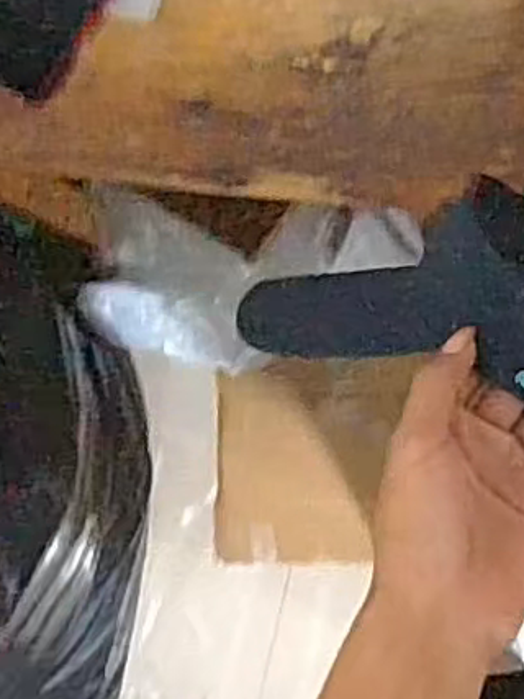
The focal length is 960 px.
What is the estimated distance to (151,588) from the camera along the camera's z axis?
140.1cm

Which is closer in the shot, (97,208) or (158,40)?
(158,40)

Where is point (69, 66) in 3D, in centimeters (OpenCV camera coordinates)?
(-13.2, -19.4, 65.5)

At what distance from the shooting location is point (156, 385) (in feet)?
4.397

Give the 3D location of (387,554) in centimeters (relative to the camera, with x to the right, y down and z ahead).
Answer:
(4.9, 7.8, 38.4)

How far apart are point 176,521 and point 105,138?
82.3cm

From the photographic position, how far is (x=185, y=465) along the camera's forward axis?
53.84 inches

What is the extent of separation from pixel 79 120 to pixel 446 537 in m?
0.408

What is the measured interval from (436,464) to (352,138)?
0.303 m

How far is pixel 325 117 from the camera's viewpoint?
625 millimetres

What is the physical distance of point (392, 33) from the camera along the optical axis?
635mm

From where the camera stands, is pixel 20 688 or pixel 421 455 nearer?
pixel 421 455

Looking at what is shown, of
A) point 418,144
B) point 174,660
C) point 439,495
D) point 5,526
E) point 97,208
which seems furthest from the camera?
point 174,660

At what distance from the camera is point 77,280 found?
1255mm

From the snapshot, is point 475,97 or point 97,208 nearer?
point 475,97

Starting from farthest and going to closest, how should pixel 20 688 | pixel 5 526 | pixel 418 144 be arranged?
1. pixel 20 688
2. pixel 5 526
3. pixel 418 144

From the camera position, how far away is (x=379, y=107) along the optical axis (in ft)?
2.066

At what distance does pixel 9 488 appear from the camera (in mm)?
795

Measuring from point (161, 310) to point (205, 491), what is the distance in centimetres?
26.8

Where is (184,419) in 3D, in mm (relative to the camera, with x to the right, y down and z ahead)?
(-104, 92, 1352)

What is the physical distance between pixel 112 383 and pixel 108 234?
0.654 ft

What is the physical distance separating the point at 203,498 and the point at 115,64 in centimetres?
82.2

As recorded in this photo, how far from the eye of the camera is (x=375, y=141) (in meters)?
0.626
